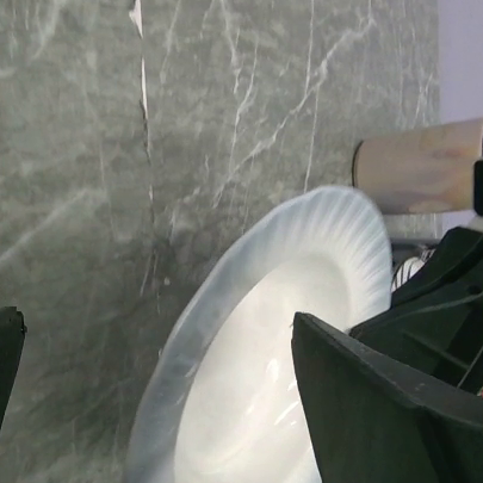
Q: My fingers vs the white fluted round plate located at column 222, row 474: how far apart, left to right?
A: Roughly 28 millimeters right.
Q: depth from camera for the white fluted round plate
A: Maybe 210 millimeters.
